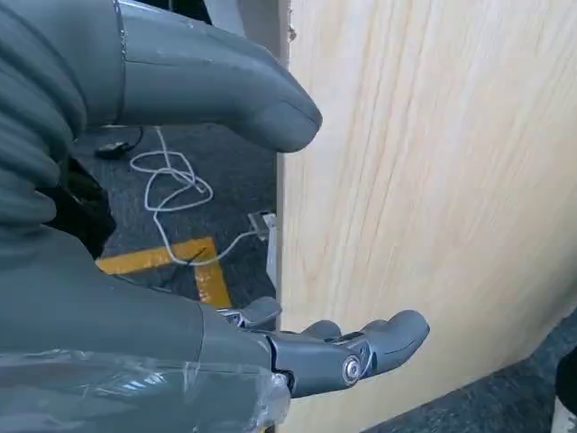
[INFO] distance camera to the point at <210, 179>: 117.8 cm
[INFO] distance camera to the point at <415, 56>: 23.0 cm
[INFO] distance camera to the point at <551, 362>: 77.4 cm
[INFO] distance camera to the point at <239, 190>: 115.0 cm
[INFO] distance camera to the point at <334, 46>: 21.0 cm
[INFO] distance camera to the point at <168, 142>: 128.9 cm
